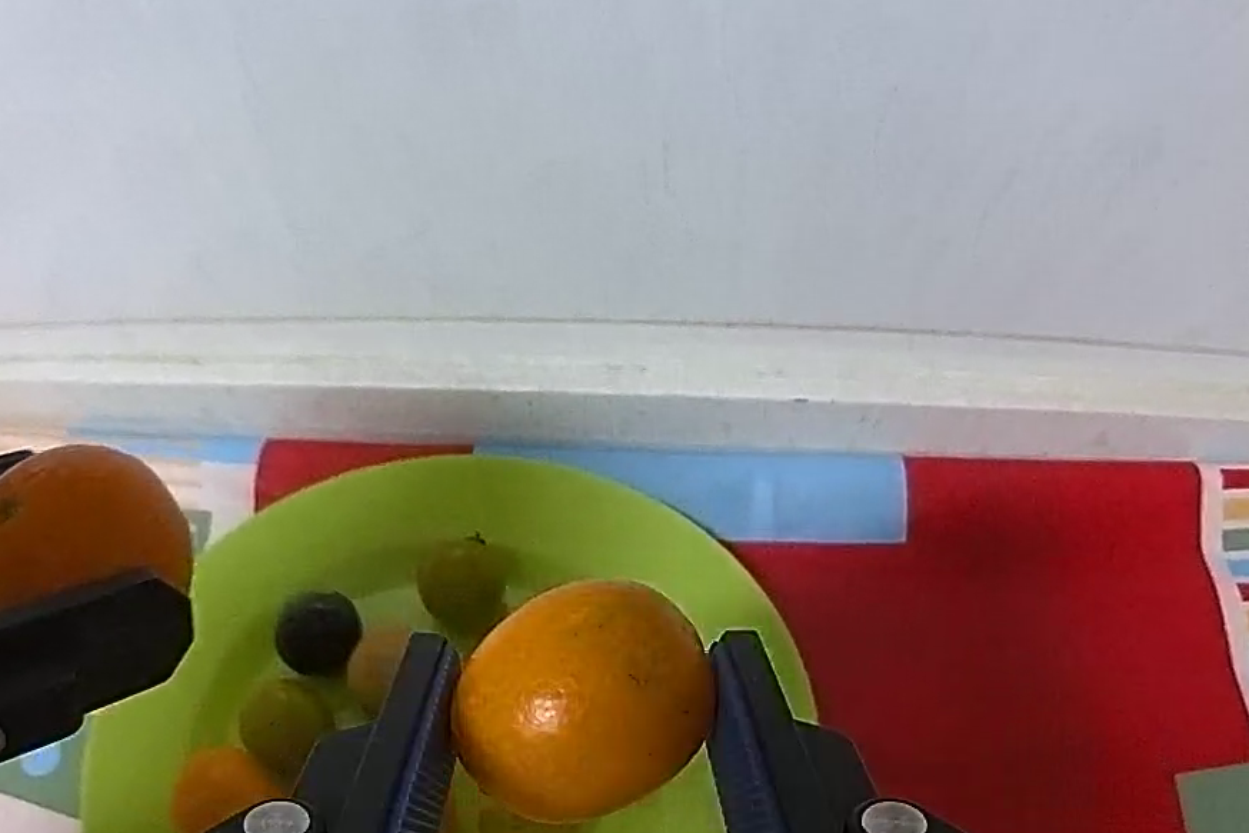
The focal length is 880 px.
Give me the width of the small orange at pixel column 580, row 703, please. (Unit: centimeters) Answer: I'd say 3.4 centimeters.
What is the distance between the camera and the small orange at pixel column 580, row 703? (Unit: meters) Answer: Roughly 0.102 meters.
